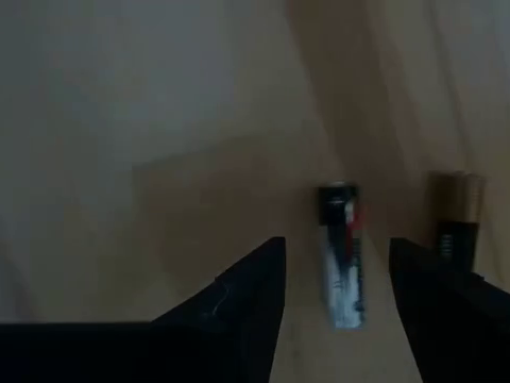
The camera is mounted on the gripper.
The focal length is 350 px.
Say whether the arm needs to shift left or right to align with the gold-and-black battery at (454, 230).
Easy: right.

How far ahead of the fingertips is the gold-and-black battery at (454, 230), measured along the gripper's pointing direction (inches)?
0.6 inches forward.

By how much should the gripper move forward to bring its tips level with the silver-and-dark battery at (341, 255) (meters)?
0.008 meters.

